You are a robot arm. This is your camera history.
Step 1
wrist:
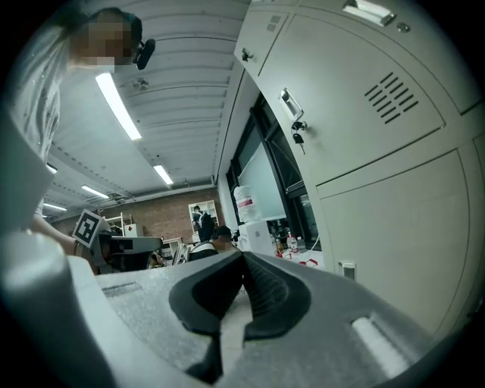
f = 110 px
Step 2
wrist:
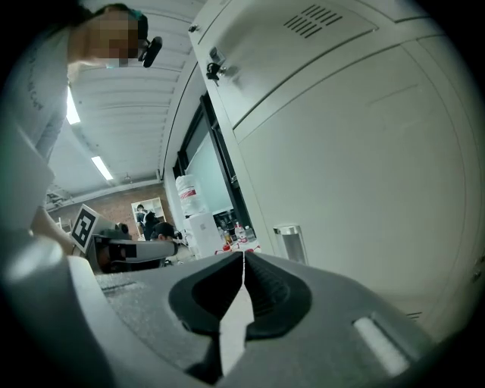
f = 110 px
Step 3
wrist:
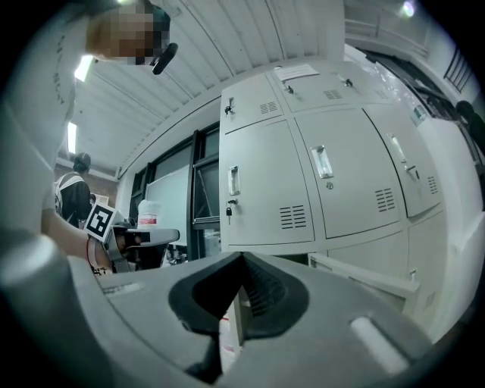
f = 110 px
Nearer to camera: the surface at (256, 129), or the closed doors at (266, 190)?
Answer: The closed doors at (266, 190).
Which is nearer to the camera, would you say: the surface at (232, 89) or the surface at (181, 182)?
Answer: The surface at (232, 89).
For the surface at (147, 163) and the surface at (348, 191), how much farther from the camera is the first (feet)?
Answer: 7.2 feet.
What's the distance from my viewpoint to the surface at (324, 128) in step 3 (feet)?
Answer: 1.0 feet.
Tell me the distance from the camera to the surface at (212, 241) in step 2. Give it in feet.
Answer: 3.8 feet.
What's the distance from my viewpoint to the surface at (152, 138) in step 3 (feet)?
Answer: 6.2 feet.
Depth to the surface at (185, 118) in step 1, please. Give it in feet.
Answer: 6.0 feet.
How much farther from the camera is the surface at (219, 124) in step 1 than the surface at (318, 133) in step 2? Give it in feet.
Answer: 7.1 feet.
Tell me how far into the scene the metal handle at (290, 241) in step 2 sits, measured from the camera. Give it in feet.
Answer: 0.5 feet.
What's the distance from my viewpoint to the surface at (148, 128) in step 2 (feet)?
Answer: 6.1 feet.
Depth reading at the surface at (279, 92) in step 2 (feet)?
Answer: 0.4 feet.
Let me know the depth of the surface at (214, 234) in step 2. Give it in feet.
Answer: 4.0 feet.
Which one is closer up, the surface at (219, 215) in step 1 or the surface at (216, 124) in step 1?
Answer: The surface at (216, 124) in step 1.
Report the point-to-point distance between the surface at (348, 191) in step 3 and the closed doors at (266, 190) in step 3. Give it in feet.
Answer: 0.8 feet.
